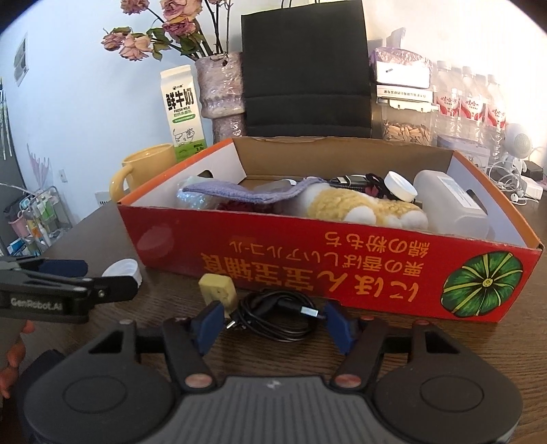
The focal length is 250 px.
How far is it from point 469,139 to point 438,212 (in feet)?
1.357

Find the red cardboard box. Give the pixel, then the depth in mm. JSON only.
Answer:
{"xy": [307, 253], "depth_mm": 151}

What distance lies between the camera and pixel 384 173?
31.6cm

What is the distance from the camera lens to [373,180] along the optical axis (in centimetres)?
19.9

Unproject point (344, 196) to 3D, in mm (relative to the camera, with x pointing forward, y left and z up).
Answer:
(167, -48, 34)

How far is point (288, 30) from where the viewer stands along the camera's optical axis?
14.02 inches

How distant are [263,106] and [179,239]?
0.403 m

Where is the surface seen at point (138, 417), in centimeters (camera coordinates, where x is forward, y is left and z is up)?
(3.8, 2.8, -3.6)

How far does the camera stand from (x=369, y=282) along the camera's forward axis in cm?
15.0

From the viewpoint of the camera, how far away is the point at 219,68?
1.416 ft

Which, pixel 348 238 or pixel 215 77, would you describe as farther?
pixel 215 77

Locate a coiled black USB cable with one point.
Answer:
(277, 314)

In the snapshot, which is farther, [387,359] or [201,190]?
[201,190]

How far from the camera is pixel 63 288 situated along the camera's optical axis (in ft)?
0.353

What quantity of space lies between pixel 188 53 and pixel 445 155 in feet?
1.783

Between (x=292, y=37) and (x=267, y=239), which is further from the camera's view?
(x=292, y=37)

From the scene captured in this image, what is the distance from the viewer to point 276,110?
46.4cm

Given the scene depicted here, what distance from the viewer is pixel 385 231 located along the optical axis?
0.407 ft

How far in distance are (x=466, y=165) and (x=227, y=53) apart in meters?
0.486

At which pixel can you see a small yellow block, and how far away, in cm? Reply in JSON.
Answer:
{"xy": [218, 292], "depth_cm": 15.9}
